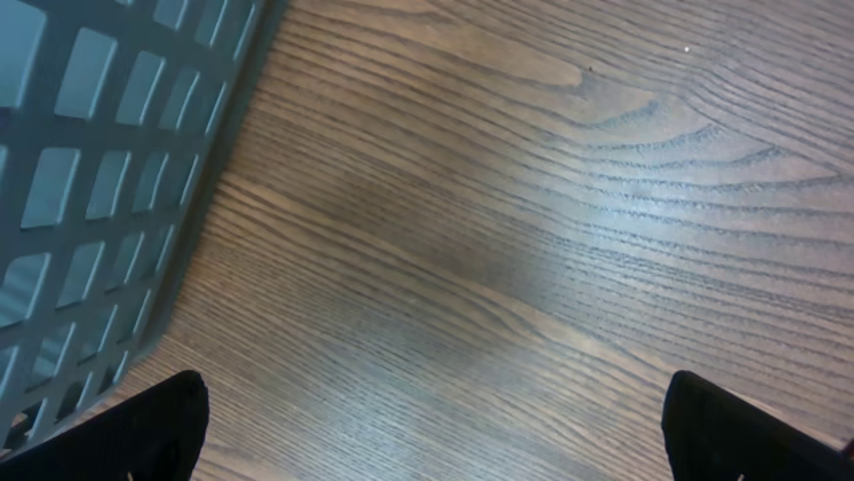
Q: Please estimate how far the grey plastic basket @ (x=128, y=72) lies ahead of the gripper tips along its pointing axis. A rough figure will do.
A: 8 centimeters
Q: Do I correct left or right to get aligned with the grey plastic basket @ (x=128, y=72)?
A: left
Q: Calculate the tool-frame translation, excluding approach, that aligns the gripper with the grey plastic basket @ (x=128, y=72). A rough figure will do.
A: left: 10 centimeters, up: 6 centimeters
